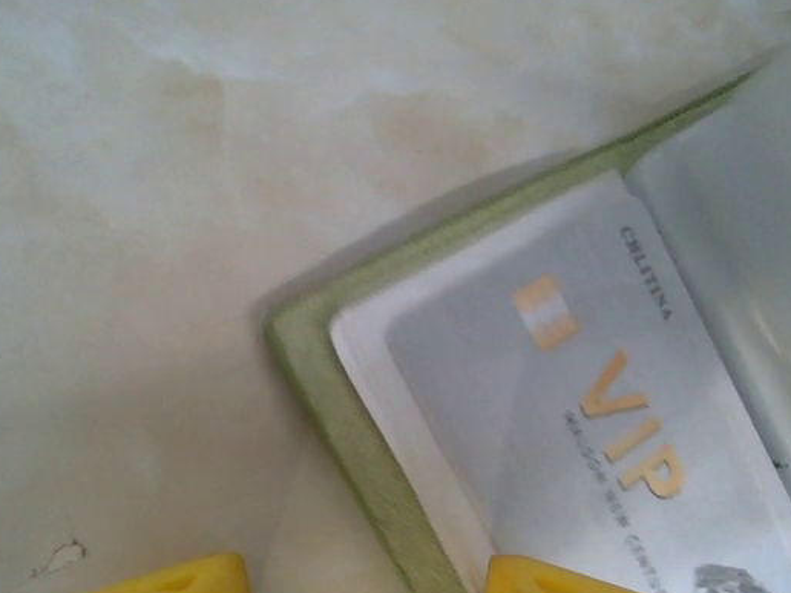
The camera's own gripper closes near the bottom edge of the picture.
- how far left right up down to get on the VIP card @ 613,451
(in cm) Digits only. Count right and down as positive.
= [4.4, -1.1]
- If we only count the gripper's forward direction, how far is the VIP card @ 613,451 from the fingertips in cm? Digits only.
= 2.0
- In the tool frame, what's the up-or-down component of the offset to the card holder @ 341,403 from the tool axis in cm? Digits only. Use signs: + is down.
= -2.3
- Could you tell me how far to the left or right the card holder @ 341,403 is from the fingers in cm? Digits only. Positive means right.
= -0.4
